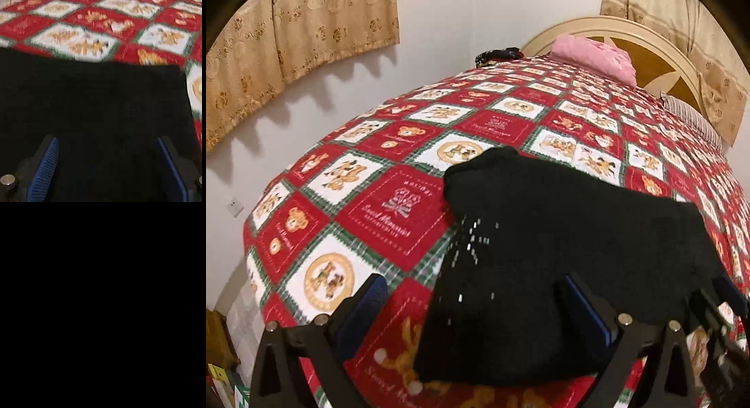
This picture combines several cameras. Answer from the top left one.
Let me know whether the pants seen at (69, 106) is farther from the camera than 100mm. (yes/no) Yes.
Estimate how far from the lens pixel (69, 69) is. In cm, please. 19.5
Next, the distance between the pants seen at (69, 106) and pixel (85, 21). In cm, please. 25.8
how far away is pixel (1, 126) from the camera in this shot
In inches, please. 6.1
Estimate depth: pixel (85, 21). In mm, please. 372
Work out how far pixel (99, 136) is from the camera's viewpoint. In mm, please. 150
